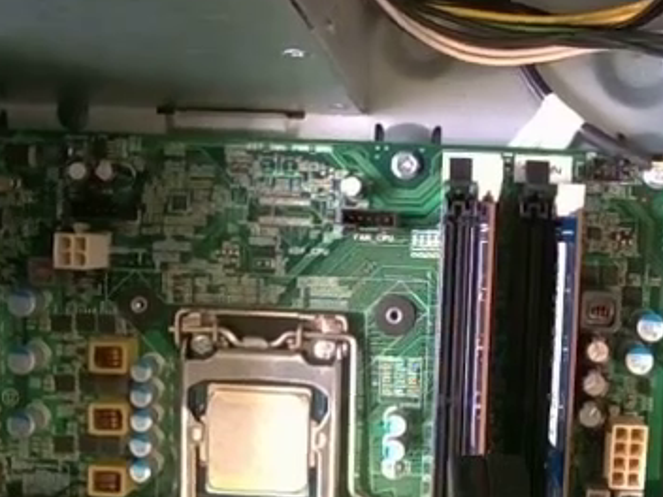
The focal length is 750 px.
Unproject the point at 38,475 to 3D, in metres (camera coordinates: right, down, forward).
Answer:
(-0.087, 0.068, 0.232)

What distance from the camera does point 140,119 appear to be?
0.232 meters

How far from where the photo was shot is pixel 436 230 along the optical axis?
214mm

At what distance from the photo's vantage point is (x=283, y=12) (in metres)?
0.122

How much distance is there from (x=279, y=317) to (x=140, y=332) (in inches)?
1.65

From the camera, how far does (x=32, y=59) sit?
175 millimetres

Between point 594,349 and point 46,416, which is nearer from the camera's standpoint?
point 594,349

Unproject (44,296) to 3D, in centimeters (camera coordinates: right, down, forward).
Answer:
(-8.3, 1.4, 22.9)

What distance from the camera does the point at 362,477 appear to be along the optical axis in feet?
0.715

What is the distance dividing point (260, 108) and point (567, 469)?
0.136 m

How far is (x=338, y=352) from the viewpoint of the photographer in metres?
0.214

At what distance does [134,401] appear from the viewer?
0.218 m

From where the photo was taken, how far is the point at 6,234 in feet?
0.759

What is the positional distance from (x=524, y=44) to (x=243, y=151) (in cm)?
8.6

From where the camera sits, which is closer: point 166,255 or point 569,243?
point 569,243

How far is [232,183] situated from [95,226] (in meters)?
0.042

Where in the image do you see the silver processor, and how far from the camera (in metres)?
(262, 439), 0.217 metres
